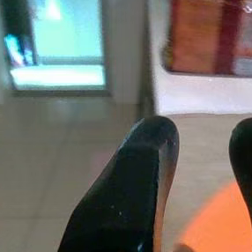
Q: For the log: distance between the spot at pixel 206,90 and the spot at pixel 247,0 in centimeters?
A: ~13.2 centimeters
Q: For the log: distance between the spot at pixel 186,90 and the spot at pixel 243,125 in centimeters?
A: ~37.2 centimeters
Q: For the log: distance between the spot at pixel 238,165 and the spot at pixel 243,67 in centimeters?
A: ~42.5 centimeters
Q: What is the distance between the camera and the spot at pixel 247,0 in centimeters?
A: ~44.4 centimeters
